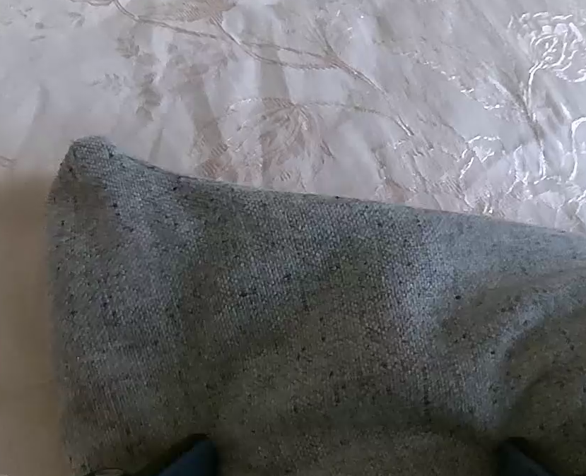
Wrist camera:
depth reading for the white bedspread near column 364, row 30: 24 cm
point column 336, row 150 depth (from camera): 20 cm
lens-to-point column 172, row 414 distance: 14 cm
